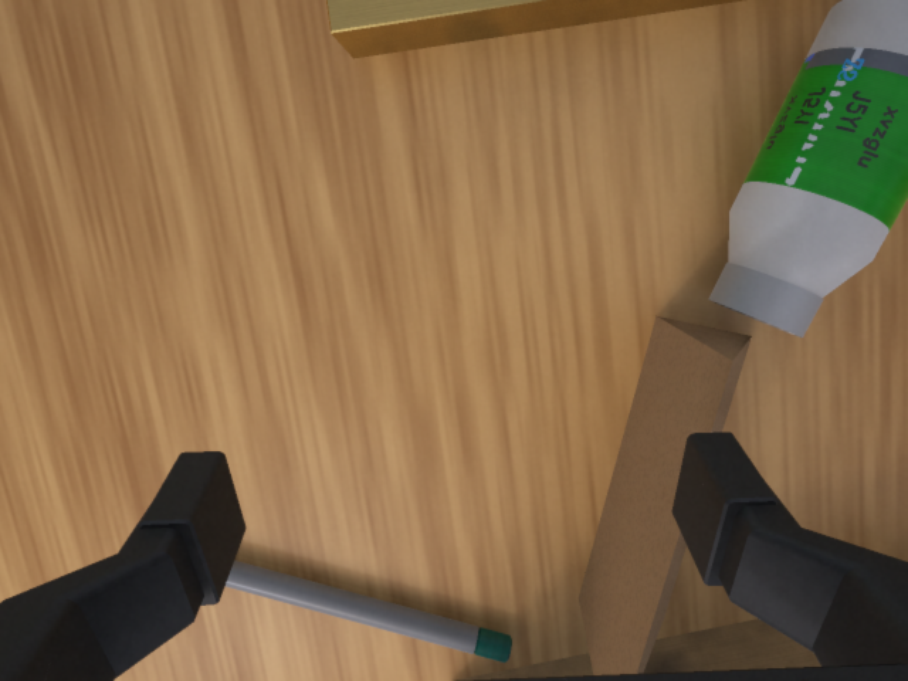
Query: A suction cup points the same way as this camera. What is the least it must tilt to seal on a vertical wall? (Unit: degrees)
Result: Roughly 78°
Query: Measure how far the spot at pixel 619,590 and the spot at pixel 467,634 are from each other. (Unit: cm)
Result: Roughly 8 cm
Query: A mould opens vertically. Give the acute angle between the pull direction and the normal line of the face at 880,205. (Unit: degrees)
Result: Roughly 22°
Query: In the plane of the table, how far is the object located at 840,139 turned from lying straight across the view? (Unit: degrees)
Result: Roughly 68°
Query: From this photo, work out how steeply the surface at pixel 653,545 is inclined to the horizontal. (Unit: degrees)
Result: Roughly 90°
